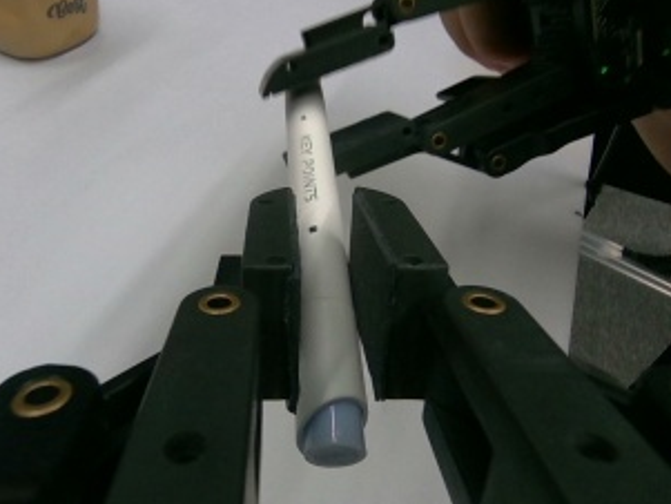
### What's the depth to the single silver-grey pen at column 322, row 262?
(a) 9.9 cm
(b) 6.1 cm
(a)

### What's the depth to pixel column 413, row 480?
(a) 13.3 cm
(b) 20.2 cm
(b)

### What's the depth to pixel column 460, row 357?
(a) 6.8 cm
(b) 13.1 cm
(a)

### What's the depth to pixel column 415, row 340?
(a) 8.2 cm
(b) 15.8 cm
(a)

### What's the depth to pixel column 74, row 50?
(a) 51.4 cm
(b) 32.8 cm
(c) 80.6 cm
(b)

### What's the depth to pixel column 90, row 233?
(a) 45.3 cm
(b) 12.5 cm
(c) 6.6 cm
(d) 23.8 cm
(d)

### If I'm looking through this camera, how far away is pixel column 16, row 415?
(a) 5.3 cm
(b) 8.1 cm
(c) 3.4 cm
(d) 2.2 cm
(a)

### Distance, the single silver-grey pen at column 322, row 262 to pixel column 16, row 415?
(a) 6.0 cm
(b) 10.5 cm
(a)

